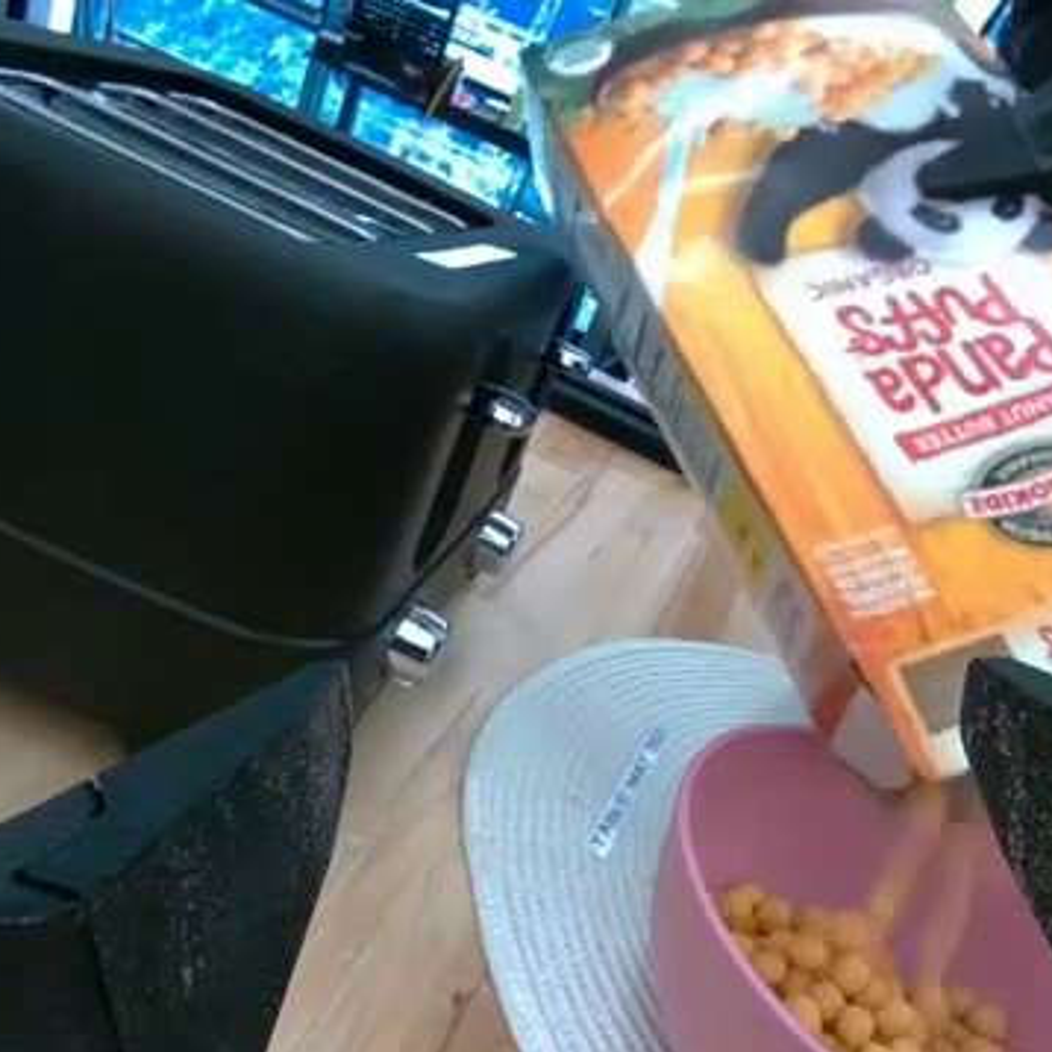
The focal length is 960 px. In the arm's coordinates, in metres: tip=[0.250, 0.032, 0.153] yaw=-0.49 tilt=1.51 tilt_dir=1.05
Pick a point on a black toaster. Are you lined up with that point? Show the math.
Black toaster: at (66, 383)
Spot straight below the gripper: below the image
Gap right in the image ≈ -0.131 m
Gap up in the image ≈ 0.148 m
Image right, in the arm's axes = (cos(yaw), sin(yaw)) = (cos(-0.49), sin(-0.49)) = (0.882, -0.471)
Image up, in the arm's axes = (-sin(yaw), cos(yaw)) = (0.471, 0.882)
Move = gap right × image right + gap up × image up = -0.131 × (0.882, -0.471) + 0.148 × (0.471, 0.882) = (-0.046, 0.192) m
New position = tip + move = (0.250, 0.032) + (-0.046, 0.192) = (0.204, 0.224) m
Length of the move = √((-0.046)² + 0.192²) = 0.197 m
Lined up (within 0.02 m)? 0.197 ≥ 0.02, so no
